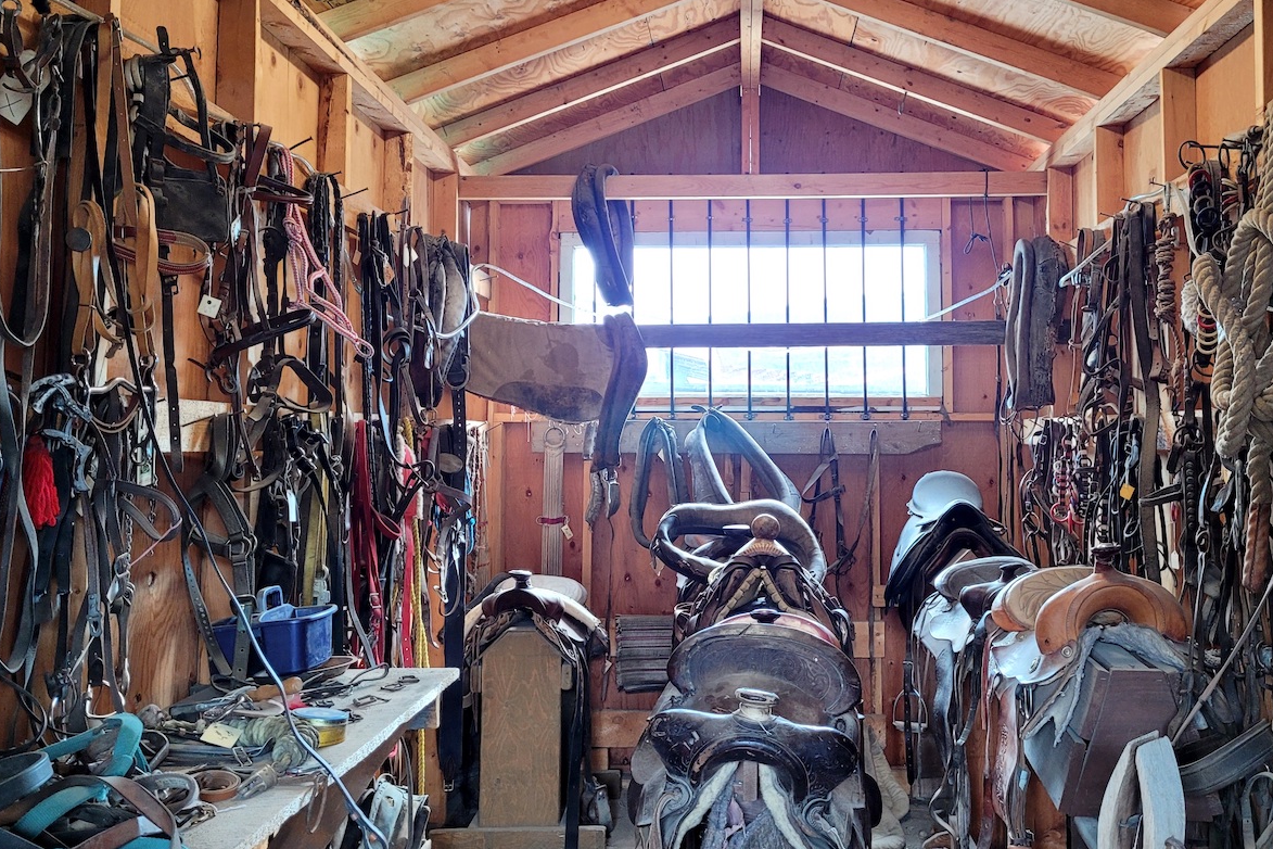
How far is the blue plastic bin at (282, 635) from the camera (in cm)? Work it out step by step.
Edge pixels: (212, 633), (332, 633)
True span ~ 29.4 cm
Span in the image = 332 - 212 = 120 px
Focal length ~ 1040 px
Depth = focal length * true span / span in the image = 1040 * 29.4 / 120 = 254.8 cm
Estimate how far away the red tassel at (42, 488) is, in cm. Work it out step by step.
Edge pixels: (31, 435), (46, 526)
True span ~ 16.4 cm
Span in the image = sqrt((46 - 31)**2 + (526 - 435)**2) = 92 px
Depth = focal length * true span / span in the image = 1040 * 16.4 / 92 = 185.4 cm
